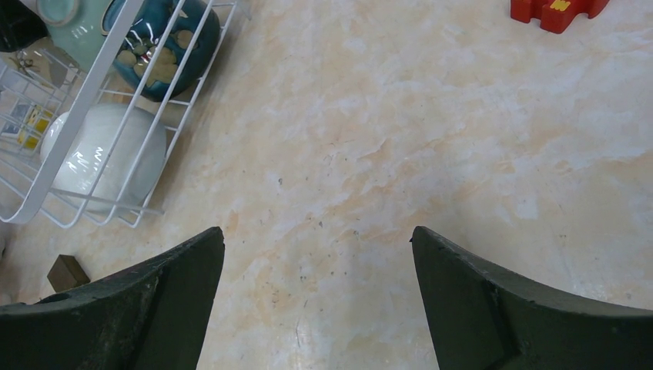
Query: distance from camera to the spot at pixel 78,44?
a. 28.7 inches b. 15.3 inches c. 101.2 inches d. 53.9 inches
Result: b
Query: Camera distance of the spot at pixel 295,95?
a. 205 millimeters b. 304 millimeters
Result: b
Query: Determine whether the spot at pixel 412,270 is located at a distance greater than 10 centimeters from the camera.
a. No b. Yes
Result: b
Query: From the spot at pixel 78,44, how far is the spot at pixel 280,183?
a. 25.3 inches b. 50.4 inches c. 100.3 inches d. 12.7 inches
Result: d
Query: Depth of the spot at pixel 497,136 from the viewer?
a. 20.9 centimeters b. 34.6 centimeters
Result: a
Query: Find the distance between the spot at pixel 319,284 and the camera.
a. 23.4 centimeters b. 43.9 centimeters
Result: a
